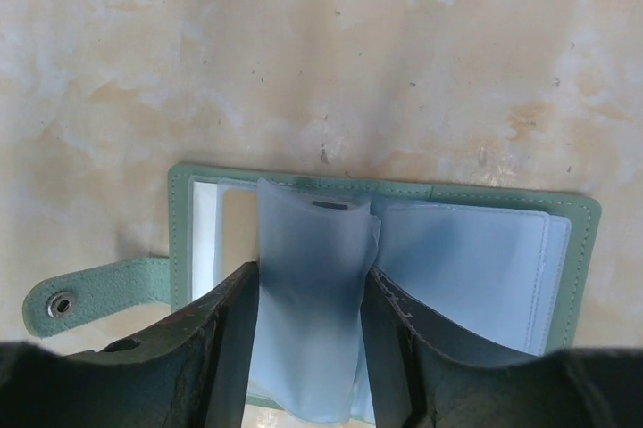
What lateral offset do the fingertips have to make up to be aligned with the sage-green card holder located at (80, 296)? It comes to 8.4 cm left.
